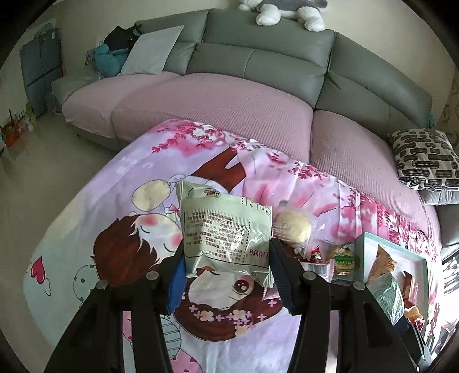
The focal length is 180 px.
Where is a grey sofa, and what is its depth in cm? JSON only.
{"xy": [287, 57], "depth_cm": 68.3}
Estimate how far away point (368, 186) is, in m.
0.381
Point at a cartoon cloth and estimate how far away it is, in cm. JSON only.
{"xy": [114, 229], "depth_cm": 23.0}
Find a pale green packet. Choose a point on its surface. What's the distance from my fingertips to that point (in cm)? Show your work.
Where the fingertips would meet: at (228, 243), depth ≈ 13.1 cm
Pale green packet: at (226, 226), depth ≈ 10.4 cm
Ahead = object depth − fingertip depth = 10.4 − 13.1 = -2.7 cm
Right of the fingertips ≈ -0.1 cm
Down from the fingertips ≈ -1.8 cm
Total distance = √(ahead² + right² + down²) = √((-2.7)² + (-0.1)² + (-1.8)²) = 3.2 cm
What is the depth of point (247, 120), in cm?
48.9
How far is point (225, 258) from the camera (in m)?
0.099
